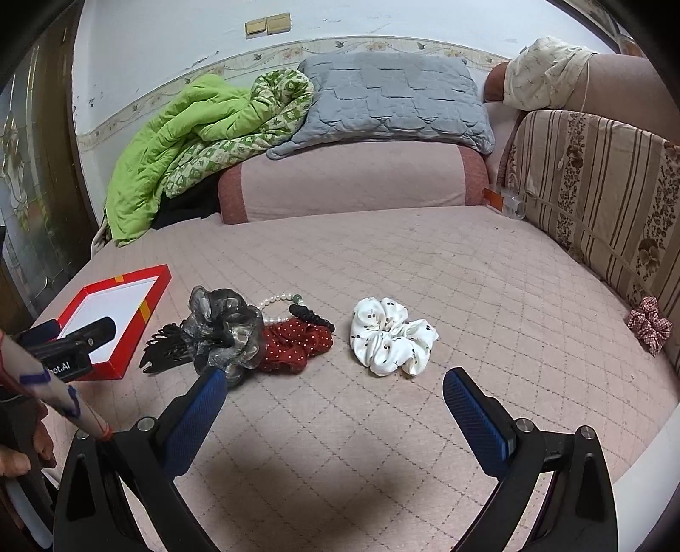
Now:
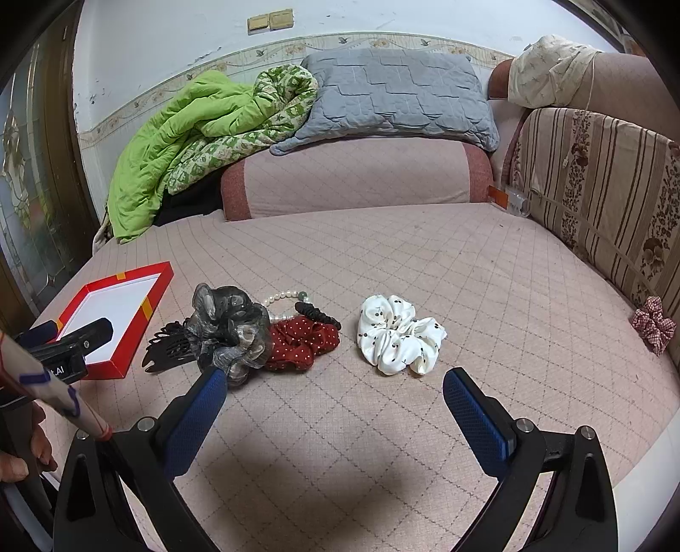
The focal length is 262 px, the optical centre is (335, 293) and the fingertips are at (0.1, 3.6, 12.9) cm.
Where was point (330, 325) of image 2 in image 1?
[323, 327]
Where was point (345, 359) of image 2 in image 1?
[338, 360]
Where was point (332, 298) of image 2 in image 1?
[326, 301]
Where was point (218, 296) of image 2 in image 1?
[214, 298]
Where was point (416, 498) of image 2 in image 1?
[407, 497]
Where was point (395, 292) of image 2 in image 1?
[388, 295]
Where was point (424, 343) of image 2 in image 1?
[416, 344]
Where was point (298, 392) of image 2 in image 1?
[292, 393]
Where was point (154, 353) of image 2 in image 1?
[152, 355]
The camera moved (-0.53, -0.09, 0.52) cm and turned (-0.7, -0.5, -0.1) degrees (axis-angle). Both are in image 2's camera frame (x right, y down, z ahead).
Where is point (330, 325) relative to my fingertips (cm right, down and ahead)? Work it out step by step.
Match in image 1: (323, 327)
Lens distortion: small
Without the rotation = (323, 327) rotated by (0.7, 0.5, 0.1) degrees = (325, 324)
Shift in x = 325 - 330 = -5 px, too small to triangulate
Estimated depth ≈ 27.7 cm
Right of the camera = (x - centre x) · depth / focal length = (330 - 335) · 27.7 / 262 = -0.5 cm
Down from the camera = (y - centre y) · depth / focal length = (325 - 293) · 27.7 / 262 = 3.4 cm
From the fingertips = (right, down, depth) - fingertips = (-0.5, 3.4, 27.7) - (0.1, 3.6, 12.9) = (-0.6, -0.2, 14.8) cm
If I closed now, would that point be between the fingertips? no
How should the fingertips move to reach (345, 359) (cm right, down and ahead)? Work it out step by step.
Match in image 1: (338, 360)
Lens distortion: small
Without the rotation = (338, 360) rotated by (0.7, 0.5, 0.1) degrees = (340, 357)
Shift in x = 340 - 345 = -5 px, too small to triangulate
Estimated depth ≈ 27.0 cm
Right of the camera ≈ 1.1 cm
Down from the camera ≈ 7.0 cm
From the fingertips = (right, down, depth) - fingertips = (1.1, 7.0, 27.0) - (0.1, 3.6, 12.9) = (1.0, 3.4, 14.1) cm
If I closed now, would that point be between the fingertips? no
